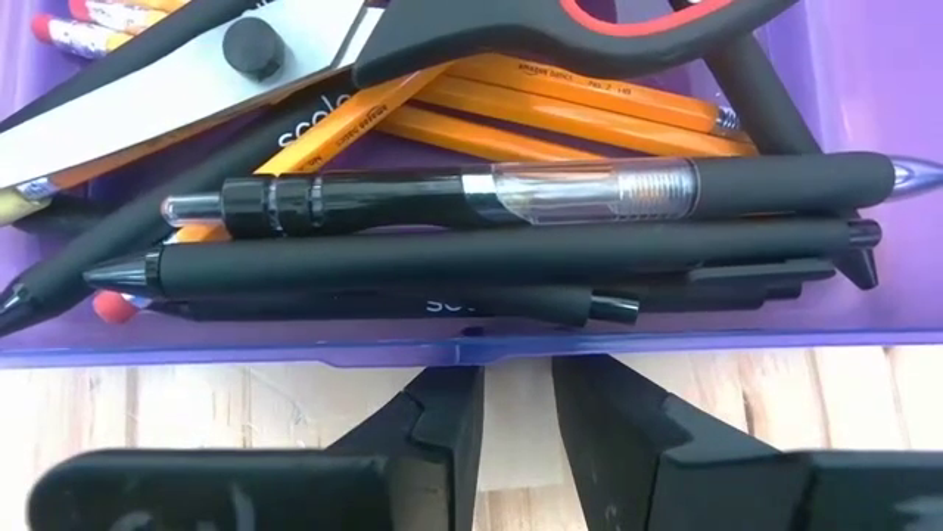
the scissors at [292, 42] vs the purple box at [840, 43] nearest fingers ... scissors
the orange pencil at [538, 111] height off gripper centerline, wrist view (cm) ... 5.1 up
fingertip-to-black pen at [591, 255] distance (cm) ... 3.5
L/R offset from the fingertips to the orange pencil at [538, 111] (cm) ... 0.3 to the right
